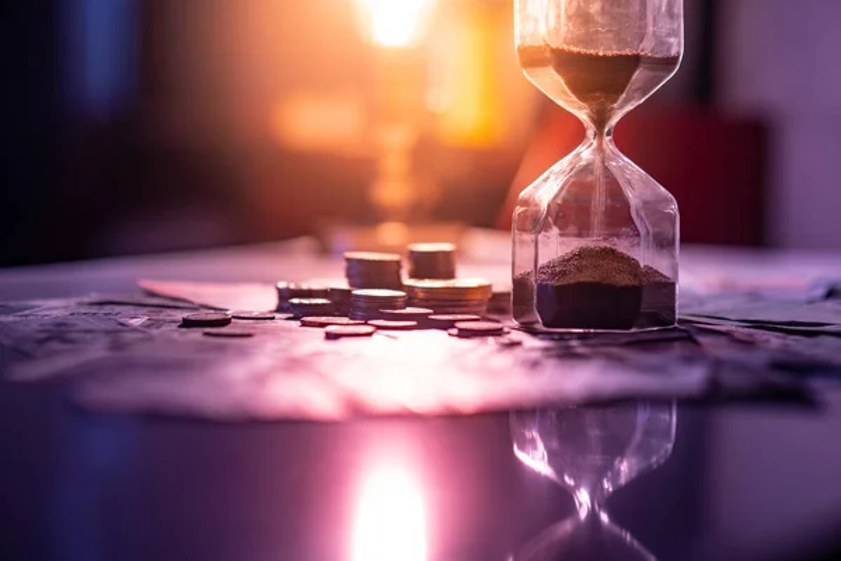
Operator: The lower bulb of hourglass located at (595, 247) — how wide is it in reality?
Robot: 62 mm
